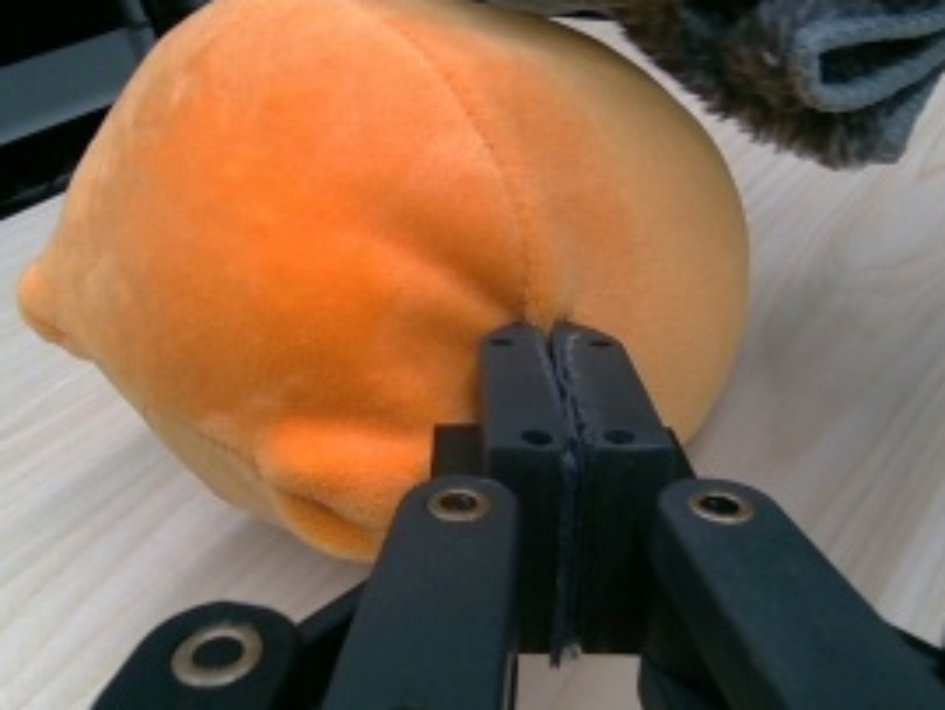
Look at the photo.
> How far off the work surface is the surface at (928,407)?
0.000 meters
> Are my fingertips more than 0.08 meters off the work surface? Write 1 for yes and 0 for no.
0
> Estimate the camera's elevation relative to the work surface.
0.139 meters
